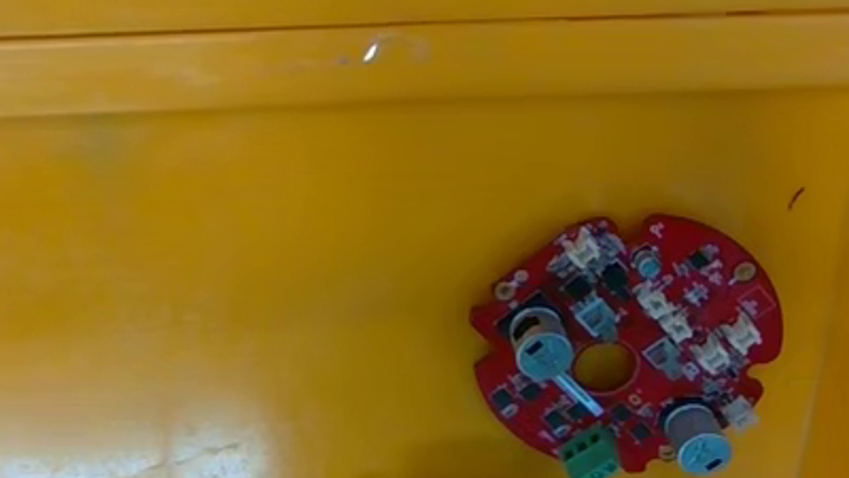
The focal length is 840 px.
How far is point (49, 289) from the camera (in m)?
0.244
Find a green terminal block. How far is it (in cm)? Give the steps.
Position in the image: (586, 459)
Opposite edges: (568, 471), (614, 444)
Span in the image = sqrt((614 - 568)**2 + (471 - 444)**2) = 53 px
True span ~ 1.7 cm
Distance = focal length * true span / span in the image = 840 * 1.7 / 53 = 26.9 cm
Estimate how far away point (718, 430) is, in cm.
25.0
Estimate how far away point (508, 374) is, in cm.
25.7
